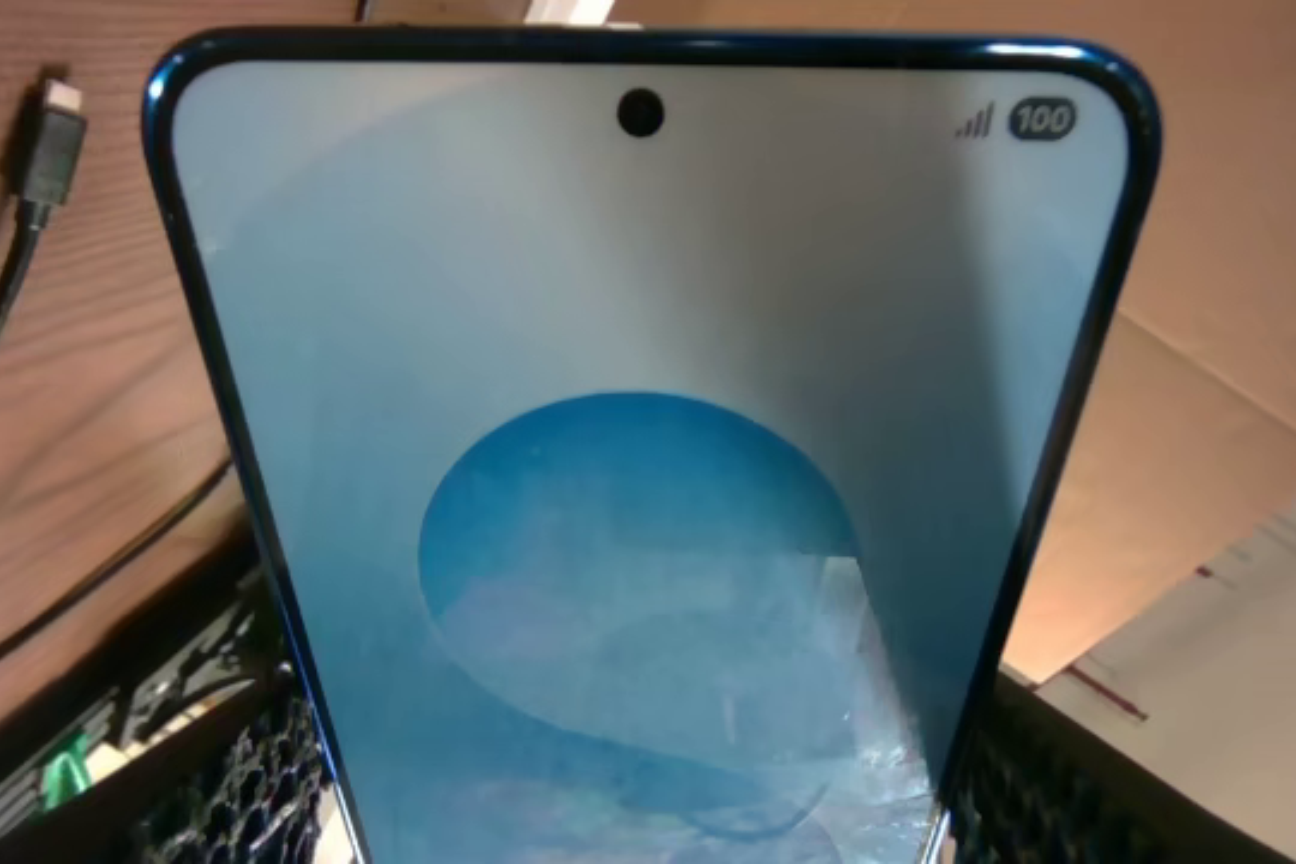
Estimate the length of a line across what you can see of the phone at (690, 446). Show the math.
Actual size ≈ 6.9 cm
Endpoints: (234, 446), (1066, 446)
Apparent size = 1066 - 234 = 832 px
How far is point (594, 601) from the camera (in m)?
0.073
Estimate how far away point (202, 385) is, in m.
0.328
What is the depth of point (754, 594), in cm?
7.2
